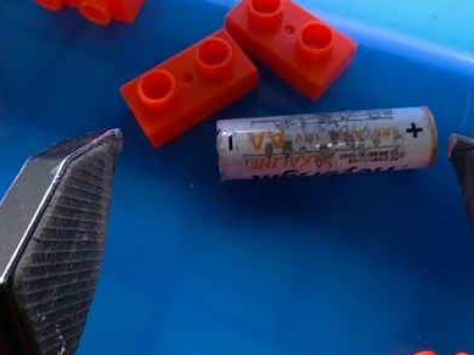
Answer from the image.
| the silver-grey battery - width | 0.6 in |
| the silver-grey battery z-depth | 4.4 in |
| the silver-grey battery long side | 2.0 in |
